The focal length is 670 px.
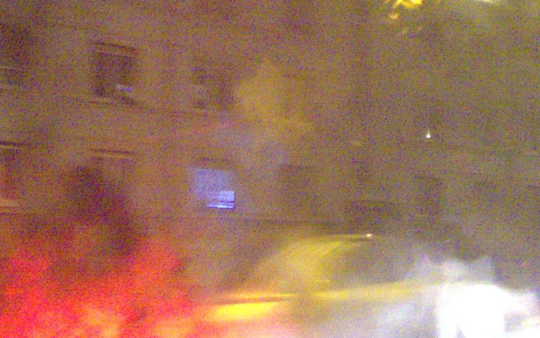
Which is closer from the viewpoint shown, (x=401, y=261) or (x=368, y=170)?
(x=401, y=261)

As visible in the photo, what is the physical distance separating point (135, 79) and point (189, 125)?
7.25ft

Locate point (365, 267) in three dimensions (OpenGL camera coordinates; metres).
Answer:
(0.91, -0.93, -6.73)

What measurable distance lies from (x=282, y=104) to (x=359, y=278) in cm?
2116

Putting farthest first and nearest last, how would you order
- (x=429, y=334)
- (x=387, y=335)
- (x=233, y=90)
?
(x=233, y=90)
(x=429, y=334)
(x=387, y=335)

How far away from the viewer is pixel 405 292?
6.91 metres

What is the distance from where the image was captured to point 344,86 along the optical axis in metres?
25.7

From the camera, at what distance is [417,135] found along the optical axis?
27849 mm

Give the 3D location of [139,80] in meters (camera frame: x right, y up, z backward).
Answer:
(-3.94, 2.58, -20.09)

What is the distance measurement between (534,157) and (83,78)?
22387mm

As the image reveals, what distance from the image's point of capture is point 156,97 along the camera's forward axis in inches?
800

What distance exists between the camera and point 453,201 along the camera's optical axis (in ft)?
95.6

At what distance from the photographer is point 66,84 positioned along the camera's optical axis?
60.6 ft

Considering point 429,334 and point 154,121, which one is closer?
point 429,334

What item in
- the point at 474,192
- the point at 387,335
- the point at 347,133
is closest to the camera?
the point at 387,335

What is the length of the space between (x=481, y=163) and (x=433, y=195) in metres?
3.22

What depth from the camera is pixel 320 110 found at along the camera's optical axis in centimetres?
2464

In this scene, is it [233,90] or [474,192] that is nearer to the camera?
[233,90]

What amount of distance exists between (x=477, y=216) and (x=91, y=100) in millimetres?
18122

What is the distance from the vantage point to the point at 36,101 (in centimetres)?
952

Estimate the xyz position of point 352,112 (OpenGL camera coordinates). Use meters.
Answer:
(3.01, 2.04, -26.52)

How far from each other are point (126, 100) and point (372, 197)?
11004 millimetres

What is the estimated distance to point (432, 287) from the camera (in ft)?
23.4
